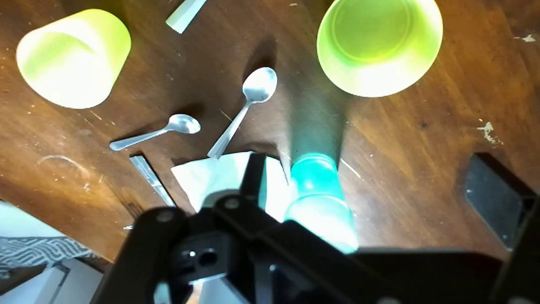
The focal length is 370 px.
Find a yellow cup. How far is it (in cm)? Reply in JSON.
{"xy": [73, 51], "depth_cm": 38.2}
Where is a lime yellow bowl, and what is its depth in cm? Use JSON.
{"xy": [380, 30], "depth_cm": 39.7}
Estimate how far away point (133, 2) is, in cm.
37.6
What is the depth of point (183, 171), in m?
0.507
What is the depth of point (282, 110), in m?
0.456
